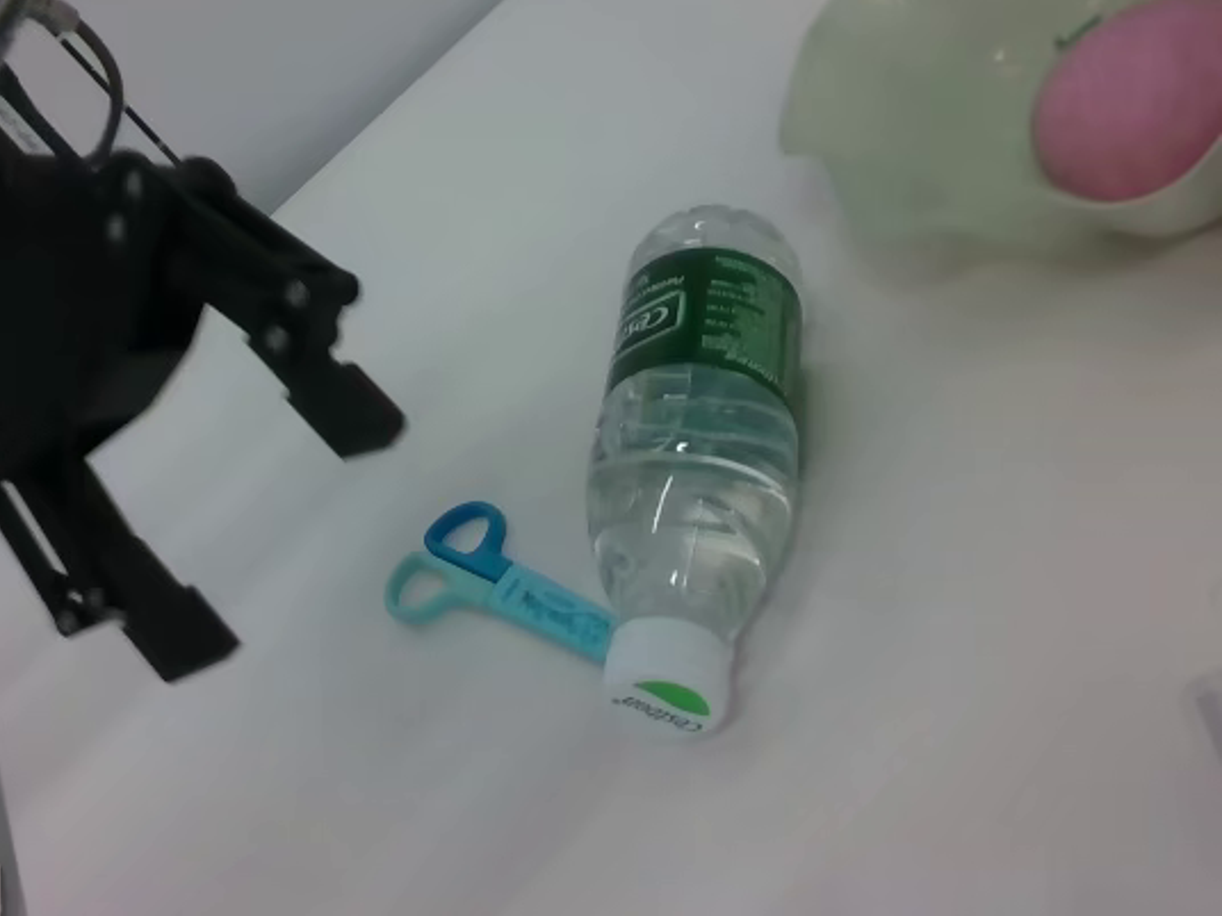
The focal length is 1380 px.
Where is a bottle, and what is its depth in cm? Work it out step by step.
Position in the image: (691, 470)
Edges: (594, 455), (797, 484)
Apparent size = sqrt((797 - 594)**2 + (484 - 455)**2) = 205 px
Actual size ~ 5.7 cm
Distance from the camera = focal length * actual size / apparent size = 1380 * 5.7 / 205 = 38.4 cm
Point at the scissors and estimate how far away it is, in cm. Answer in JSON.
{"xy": [484, 579], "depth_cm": 46.8}
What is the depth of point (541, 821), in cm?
38.9
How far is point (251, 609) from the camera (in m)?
0.553
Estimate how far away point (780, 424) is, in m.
0.393
